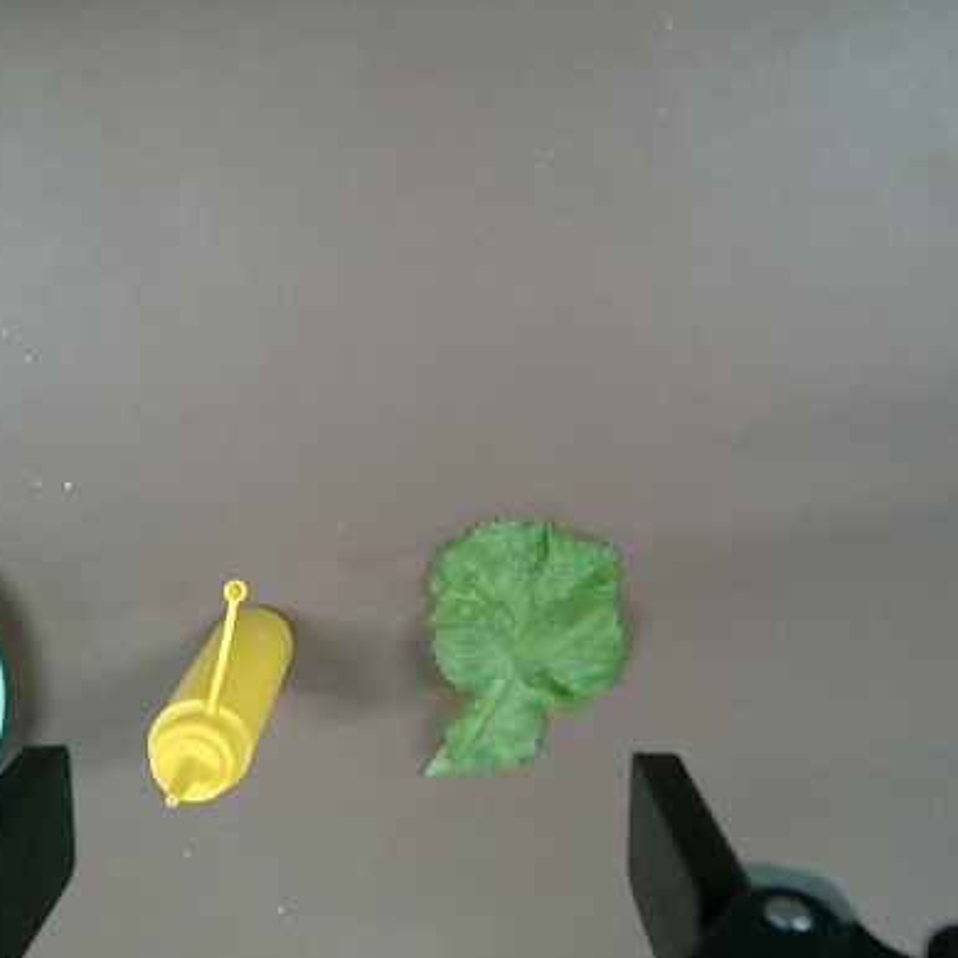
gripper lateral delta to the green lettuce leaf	75 millimetres to the right.
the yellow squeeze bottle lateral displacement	80 millimetres to the left.
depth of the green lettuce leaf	555 millimetres.
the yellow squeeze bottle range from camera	439 millimetres.
